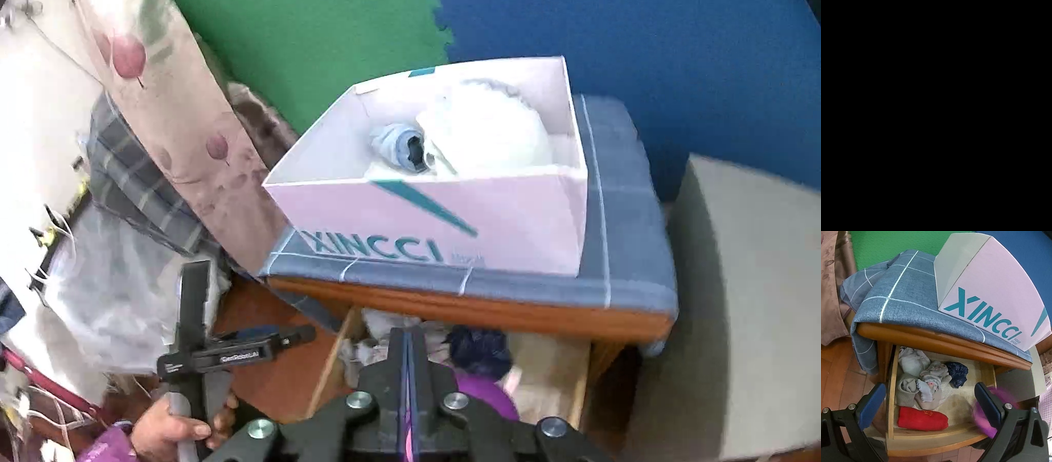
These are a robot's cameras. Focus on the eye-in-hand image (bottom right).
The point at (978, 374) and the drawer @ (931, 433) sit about 311 millimeters from each other.
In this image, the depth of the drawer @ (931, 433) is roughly 199 millimeters.
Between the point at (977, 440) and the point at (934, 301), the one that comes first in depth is the point at (934, 301).
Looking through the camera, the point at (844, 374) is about 394 millimeters away.
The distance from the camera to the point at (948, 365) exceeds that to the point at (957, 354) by 201 millimeters.
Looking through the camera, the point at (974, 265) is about 82 millimeters away.
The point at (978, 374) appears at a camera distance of 430 millimeters.
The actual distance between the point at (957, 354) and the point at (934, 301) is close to 80 millimeters.
